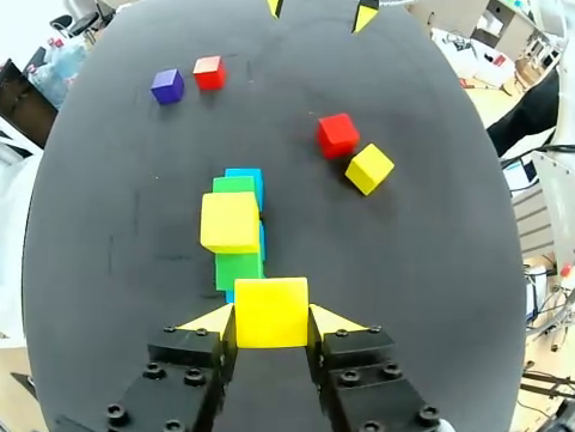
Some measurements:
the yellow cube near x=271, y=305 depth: 10.0 centimetres.
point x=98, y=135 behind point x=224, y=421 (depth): 8.3 centimetres.
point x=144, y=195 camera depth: 23.6 centimetres.
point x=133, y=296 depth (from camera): 20.6 centimetres.
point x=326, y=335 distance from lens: 8.1 centimetres.
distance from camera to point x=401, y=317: 20.8 centimetres.
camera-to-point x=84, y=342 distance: 18.6 centimetres.
